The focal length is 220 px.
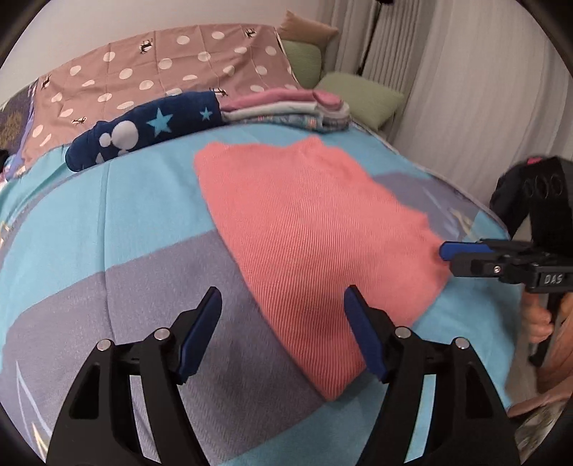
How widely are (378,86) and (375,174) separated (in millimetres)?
961

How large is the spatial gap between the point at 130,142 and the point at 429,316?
0.531 metres

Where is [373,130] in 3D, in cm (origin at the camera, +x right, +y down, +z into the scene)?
(43.6, -50.3, 93.7)

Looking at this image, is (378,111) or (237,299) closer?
(237,299)

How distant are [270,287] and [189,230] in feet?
0.315

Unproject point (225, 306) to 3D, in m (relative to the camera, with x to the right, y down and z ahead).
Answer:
(-0.041, 0.051, 0.144)

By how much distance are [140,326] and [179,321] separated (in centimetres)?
7.2

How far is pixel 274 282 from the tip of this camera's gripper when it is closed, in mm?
18

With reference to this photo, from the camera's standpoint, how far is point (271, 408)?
99 mm

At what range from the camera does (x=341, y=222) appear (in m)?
0.190

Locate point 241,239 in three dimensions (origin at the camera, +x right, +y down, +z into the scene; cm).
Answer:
(-3.4, 0.5, 17.4)

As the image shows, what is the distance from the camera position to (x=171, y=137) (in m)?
0.373

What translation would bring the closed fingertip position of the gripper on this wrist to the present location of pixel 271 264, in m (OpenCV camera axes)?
(-0.009, -0.013, 0.027)

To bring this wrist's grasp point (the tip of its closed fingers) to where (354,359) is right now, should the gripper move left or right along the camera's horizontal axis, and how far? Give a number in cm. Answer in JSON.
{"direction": "right", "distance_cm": 4.2}

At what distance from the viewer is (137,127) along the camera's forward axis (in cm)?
32.2

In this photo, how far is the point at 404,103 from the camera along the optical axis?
96.1 cm

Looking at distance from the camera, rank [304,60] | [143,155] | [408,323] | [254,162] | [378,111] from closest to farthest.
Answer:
1. [408,323]
2. [254,162]
3. [143,155]
4. [378,111]
5. [304,60]

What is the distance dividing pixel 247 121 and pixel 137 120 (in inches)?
9.53

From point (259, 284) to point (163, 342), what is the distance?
0.287 ft

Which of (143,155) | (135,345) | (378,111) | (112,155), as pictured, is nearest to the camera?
(135,345)

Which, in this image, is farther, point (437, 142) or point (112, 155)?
point (437, 142)

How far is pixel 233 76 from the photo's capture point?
833 mm

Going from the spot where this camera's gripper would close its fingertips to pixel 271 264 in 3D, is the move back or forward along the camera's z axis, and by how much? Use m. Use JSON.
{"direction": "forward", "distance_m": 0.027}

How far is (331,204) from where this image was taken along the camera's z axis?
206 mm

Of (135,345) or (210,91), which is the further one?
(210,91)

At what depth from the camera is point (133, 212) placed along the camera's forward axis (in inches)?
7.58

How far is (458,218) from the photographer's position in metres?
0.282
